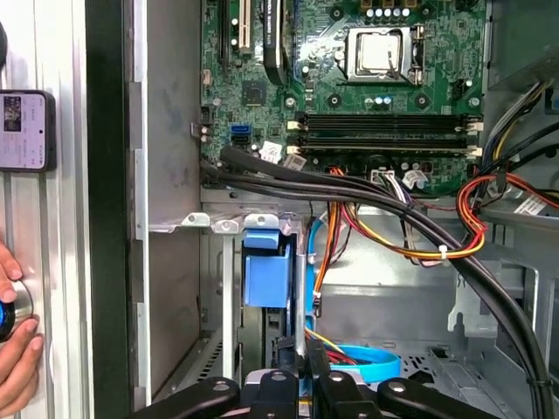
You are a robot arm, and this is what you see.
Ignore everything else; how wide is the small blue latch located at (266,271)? About 2.3 cm
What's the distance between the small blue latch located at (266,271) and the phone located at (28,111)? About 31.4 cm
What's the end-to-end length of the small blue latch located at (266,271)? About 3.9 cm
